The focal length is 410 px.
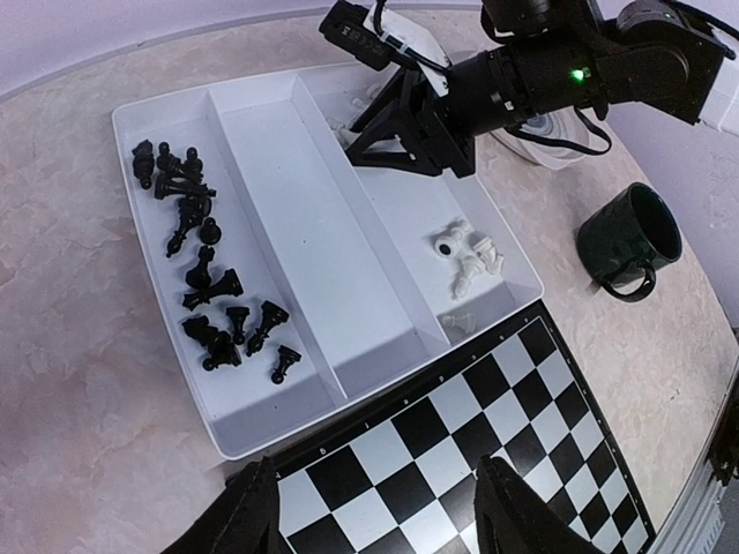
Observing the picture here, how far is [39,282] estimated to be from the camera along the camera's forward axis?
221 mm

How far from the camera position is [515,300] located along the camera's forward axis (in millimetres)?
330

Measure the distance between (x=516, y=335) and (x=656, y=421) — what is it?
8.85 inches

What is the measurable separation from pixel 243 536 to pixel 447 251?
0.944 feet

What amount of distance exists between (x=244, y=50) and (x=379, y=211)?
22.8 cm

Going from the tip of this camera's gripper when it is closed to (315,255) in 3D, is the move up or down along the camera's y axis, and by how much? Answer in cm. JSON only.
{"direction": "up", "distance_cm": 6.7}

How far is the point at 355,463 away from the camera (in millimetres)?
234

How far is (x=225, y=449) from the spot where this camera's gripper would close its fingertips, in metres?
0.164

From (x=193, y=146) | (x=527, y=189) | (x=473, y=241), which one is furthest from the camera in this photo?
(x=527, y=189)

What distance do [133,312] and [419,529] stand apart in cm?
23.5

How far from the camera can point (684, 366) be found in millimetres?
394

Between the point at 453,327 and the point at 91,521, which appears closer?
the point at 91,521

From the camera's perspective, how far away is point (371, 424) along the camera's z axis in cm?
24.7

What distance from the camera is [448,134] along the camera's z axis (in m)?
0.265

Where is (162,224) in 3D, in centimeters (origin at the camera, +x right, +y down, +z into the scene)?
(-15.0, -3.8, 26.6)

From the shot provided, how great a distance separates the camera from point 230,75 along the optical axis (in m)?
0.340

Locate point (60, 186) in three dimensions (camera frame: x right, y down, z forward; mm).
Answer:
(-243, -72, 250)

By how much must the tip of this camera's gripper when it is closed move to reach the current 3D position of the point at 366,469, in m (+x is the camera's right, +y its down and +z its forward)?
(-0.004, 0.068, 0.140)

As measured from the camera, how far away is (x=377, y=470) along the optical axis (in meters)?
0.236

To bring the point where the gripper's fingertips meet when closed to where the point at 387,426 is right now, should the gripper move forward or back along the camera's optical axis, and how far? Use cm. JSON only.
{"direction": "forward", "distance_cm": 15.5}

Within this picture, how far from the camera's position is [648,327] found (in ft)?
1.287

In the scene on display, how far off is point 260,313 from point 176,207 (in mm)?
103

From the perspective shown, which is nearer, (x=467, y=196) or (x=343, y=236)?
(x=343, y=236)

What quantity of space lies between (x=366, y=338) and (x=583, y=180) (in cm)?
35.3

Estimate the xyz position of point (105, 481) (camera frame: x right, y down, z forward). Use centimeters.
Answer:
(-16.4, 12.6, 19.3)

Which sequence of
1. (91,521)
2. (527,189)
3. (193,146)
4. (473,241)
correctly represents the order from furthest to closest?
(527,189) > (473,241) > (193,146) > (91,521)

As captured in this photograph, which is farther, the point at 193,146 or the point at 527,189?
the point at 527,189
